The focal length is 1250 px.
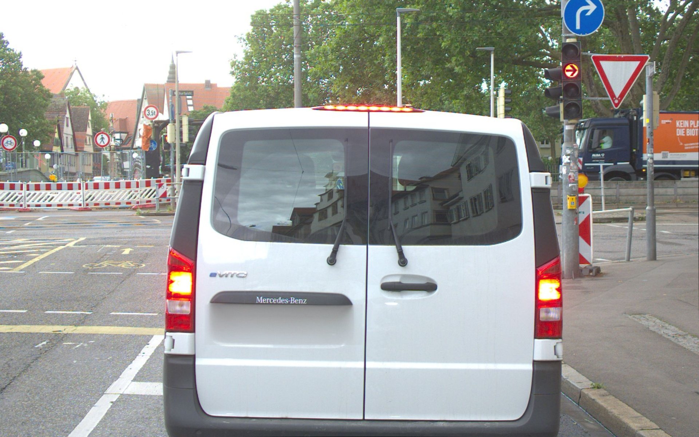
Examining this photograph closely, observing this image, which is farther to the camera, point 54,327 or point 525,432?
point 54,327

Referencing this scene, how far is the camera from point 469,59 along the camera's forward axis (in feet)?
139

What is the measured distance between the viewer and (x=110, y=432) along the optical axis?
24.9 feet

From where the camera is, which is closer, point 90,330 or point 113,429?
point 113,429

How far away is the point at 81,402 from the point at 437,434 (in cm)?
372

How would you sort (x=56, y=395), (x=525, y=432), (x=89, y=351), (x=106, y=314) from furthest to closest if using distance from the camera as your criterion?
(x=106, y=314)
(x=89, y=351)
(x=56, y=395)
(x=525, y=432)

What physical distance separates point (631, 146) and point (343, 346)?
132 feet

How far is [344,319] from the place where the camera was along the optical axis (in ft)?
18.0

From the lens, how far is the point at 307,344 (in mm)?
5402

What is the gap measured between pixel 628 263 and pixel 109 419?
46.7ft

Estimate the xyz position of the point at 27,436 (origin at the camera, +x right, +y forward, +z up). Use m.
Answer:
(-1.90, 7.44, -1.31)

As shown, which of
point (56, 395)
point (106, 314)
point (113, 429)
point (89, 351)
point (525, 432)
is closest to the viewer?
point (525, 432)

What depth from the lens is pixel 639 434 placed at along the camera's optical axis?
24.2ft

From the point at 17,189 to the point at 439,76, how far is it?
17.0m

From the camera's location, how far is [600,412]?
819 centimetres

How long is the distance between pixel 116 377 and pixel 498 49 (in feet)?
133

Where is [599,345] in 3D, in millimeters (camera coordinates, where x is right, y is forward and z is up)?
(2217, 10974, -1148)

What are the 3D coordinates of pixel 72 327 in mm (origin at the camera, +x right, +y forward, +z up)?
(-2700, 12257, -1102)

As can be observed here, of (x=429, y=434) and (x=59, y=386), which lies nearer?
(x=429, y=434)

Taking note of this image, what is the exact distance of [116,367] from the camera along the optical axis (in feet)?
32.9

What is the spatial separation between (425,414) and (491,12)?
1483 inches

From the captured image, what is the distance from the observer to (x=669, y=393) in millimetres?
8699

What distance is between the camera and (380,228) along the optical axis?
544 centimetres
